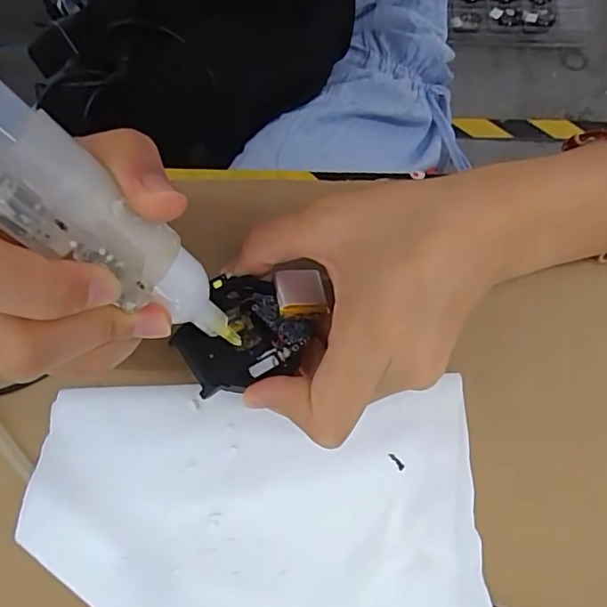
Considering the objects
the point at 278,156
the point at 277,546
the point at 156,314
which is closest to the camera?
the point at 156,314

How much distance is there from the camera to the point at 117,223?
0.156 meters

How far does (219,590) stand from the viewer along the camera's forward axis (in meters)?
0.222

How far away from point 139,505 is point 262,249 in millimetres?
119

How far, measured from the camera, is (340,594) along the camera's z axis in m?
0.222

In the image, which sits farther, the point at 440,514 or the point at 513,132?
the point at 513,132

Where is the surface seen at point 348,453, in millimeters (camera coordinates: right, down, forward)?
(20, 66, 236)

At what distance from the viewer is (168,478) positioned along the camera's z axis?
0.756 ft

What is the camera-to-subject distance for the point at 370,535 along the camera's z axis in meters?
0.228

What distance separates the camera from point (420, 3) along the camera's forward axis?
0.439 meters

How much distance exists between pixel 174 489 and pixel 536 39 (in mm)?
1161

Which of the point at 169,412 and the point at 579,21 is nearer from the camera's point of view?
the point at 169,412

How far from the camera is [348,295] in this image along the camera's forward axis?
0.602 feet

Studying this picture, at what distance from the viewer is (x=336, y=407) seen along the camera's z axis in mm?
173

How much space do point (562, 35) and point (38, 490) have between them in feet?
4.062

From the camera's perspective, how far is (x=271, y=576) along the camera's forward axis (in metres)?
0.224

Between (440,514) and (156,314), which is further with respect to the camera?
(440,514)

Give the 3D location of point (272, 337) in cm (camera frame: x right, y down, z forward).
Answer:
(-1.3, 1.4, 22.0)

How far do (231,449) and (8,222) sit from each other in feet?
0.449

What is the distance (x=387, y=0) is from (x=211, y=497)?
1.254ft

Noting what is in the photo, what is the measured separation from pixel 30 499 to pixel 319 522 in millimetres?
120

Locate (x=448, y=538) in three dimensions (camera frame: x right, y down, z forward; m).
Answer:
(0.060, 0.097, 0.223)

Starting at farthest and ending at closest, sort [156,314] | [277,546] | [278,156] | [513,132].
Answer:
1. [513,132]
2. [278,156]
3. [277,546]
4. [156,314]
